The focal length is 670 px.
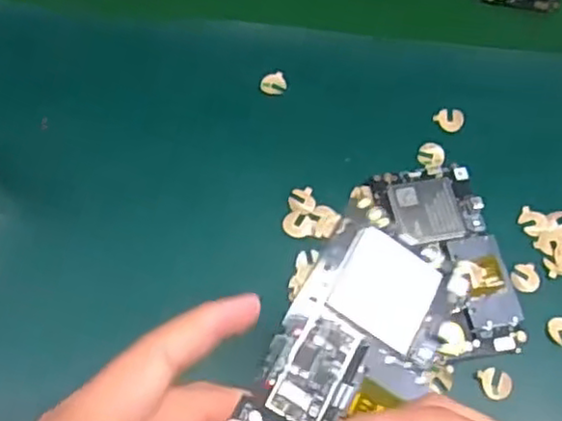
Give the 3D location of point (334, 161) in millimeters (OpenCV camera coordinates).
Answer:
(36, -33, 453)

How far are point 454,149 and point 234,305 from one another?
0.259 meters

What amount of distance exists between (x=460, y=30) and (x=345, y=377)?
1.088 feet

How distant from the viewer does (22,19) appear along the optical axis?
0.459 metres

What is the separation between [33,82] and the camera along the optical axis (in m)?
0.458

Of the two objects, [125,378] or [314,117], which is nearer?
[125,378]

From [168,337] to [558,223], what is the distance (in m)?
0.304

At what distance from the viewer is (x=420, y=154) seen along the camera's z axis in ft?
1.505

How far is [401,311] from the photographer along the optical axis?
28.6 centimetres

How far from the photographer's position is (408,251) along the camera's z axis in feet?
0.965

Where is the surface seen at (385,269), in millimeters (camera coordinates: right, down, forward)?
(44, 25, 289)

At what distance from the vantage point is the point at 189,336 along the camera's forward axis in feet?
0.783

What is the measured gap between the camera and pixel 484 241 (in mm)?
427

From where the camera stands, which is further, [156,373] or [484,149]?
[484,149]

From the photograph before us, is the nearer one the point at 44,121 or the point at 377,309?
the point at 377,309

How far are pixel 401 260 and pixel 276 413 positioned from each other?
0.281 ft

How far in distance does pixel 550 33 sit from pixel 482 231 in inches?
7.47

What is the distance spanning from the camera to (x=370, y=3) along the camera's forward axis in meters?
0.515

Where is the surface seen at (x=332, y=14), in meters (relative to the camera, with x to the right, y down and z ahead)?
(0.038, -0.147, 0.504)

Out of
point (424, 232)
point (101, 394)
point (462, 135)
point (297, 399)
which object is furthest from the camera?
point (462, 135)

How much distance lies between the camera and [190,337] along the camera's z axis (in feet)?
0.783

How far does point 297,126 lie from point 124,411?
283 mm

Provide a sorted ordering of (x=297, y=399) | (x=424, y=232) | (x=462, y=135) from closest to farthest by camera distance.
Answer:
(x=297, y=399)
(x=424, y=232)
(x=462, y=135)
